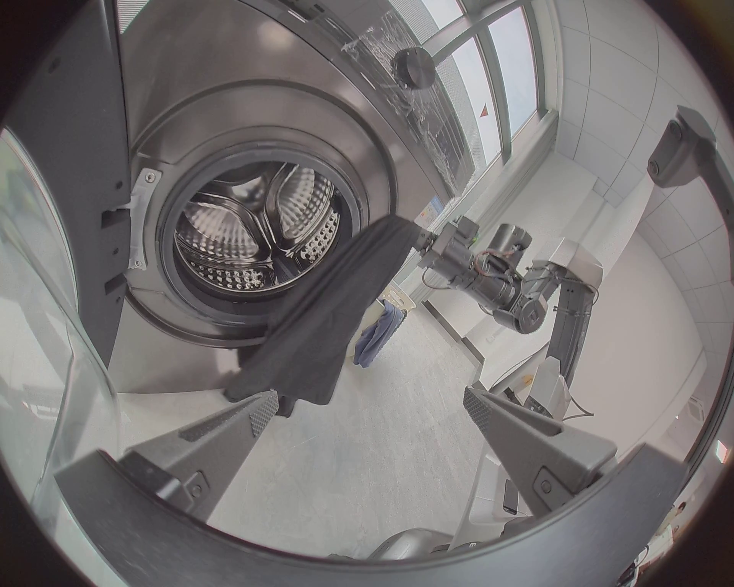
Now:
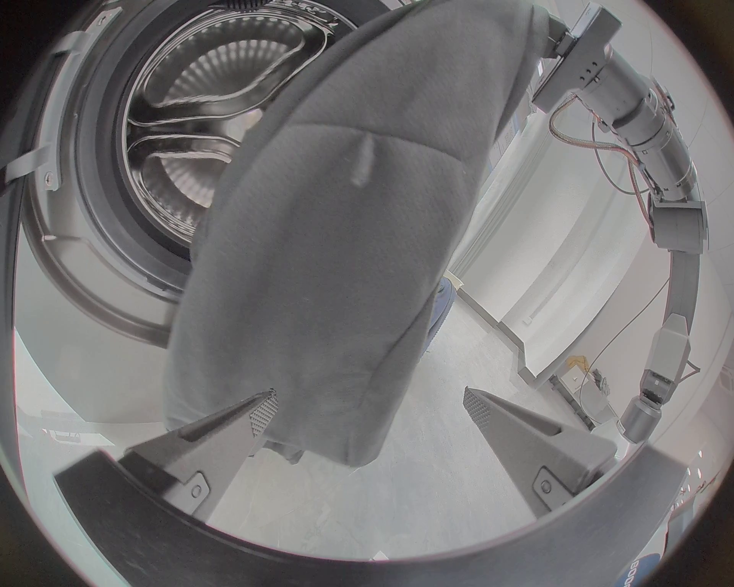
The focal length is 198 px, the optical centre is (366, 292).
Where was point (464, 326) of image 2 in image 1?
[425, 339]
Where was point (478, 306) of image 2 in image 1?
[445, 321]
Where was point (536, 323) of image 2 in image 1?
[496, 343]
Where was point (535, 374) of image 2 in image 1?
[487, 387]
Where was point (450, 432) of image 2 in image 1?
[389, 426]
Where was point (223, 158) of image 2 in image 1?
[232, 212]
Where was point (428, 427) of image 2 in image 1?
[370, 419]
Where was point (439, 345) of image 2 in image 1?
[395, 354]
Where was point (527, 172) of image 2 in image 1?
[503, 204]
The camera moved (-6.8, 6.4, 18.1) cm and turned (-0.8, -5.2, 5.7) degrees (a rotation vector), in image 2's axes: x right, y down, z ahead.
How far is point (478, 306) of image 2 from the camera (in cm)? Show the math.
Same point in image 1: (445, 321)
Lens distortion: too large to triangulate
Depth by eye ~ 207.4 cm
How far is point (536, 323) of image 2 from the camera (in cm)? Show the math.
Same point in image 1: (496, 343)
Lens distortion: too large to triangulate
Depth by eye ~ 180.3 cm
